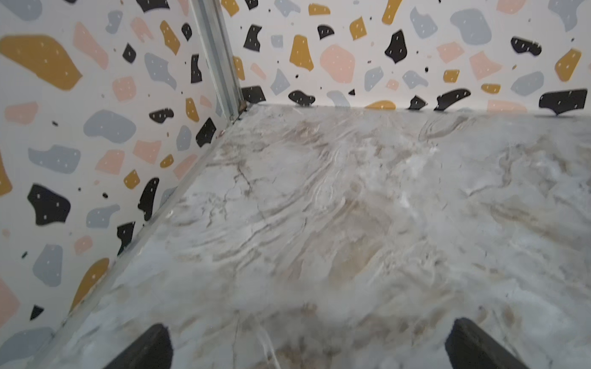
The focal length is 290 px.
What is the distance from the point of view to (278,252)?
0.28m

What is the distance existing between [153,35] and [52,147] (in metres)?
0.18

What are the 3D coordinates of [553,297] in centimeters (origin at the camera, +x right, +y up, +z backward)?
(19.8, -8.1, -21.0)

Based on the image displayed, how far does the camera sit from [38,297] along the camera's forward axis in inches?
11.37

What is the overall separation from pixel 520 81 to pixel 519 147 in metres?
0.12

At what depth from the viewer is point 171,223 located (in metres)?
0.33

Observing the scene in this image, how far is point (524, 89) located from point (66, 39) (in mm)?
573

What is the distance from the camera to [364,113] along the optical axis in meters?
0.45

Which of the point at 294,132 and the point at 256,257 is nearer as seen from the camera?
the point at 256,257

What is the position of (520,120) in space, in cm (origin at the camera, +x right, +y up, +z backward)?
(31.2, 8.3, -37.7)

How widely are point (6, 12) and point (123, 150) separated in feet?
0.50

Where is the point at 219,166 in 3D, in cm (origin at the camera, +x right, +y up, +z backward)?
(-10.1, 2.3, -39.3)

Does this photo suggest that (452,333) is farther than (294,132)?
No

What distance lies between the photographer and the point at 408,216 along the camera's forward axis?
0.939 ft

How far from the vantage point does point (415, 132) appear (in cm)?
38.8

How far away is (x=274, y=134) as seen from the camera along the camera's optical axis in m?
0.43

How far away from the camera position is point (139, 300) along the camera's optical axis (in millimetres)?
262

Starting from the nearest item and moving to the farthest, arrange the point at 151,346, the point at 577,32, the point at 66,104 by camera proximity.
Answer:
1. the point at 151,346
2. the point at 66,104
3. the point at 577,32

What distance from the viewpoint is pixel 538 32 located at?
0.36m

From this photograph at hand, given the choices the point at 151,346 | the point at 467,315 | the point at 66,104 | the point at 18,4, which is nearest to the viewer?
the point at 151,346

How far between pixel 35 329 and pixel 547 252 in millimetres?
476

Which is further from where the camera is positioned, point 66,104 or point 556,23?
point 556,23

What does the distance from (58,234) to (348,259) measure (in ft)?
0.95
